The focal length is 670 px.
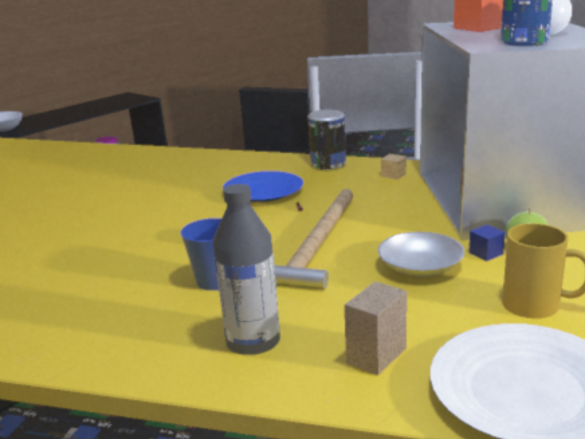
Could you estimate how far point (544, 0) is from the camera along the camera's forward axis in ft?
3.087

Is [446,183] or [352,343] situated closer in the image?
[352,343]

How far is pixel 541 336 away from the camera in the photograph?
2.517 ft

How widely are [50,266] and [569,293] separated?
0.756 metres

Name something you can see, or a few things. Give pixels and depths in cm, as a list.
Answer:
- jar [527,0]: 94.1 cm
- block [393,167]: 131.4 cm
- plate [269,184]: 132.4 cm
- mug [538,270]: 80.3 cm

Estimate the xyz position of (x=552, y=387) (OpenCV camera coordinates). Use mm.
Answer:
(281, 182, 698)

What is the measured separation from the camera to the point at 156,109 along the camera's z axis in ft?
7.453

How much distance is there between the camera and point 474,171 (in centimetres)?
100.5

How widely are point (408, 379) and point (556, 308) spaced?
0.239m

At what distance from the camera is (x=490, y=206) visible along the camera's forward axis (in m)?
1.029

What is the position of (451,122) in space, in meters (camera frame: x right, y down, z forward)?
(0.307, -0.186, 1.284)

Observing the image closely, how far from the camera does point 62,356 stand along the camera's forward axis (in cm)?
83.6

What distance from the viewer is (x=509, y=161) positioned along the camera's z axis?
1001mm

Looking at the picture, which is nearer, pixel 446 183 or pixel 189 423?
pixel 189 423

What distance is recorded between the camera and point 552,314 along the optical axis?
0.833 meters

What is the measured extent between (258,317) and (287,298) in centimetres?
13.9

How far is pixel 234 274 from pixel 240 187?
98 millimetres
